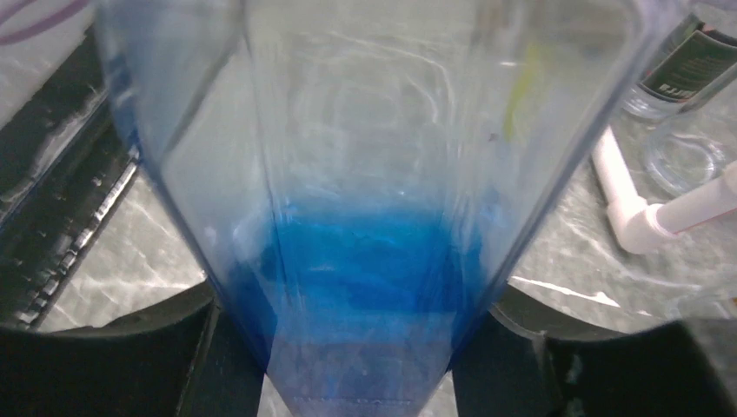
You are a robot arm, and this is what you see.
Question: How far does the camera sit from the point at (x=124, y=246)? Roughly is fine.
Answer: About 293 mm from the camera.

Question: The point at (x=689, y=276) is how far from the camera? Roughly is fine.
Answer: 350 mm from the camera.

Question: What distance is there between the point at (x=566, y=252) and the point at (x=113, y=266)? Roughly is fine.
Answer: About 379 mm apart.

